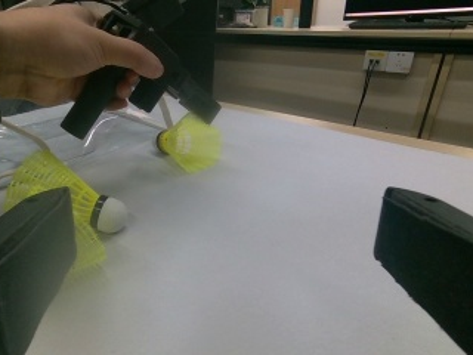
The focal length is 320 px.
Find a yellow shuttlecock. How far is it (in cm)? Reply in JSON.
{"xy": [188, 142], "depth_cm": 33.1}
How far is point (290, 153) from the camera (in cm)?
37.9
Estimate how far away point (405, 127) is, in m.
1.320
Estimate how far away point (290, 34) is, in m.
1.505
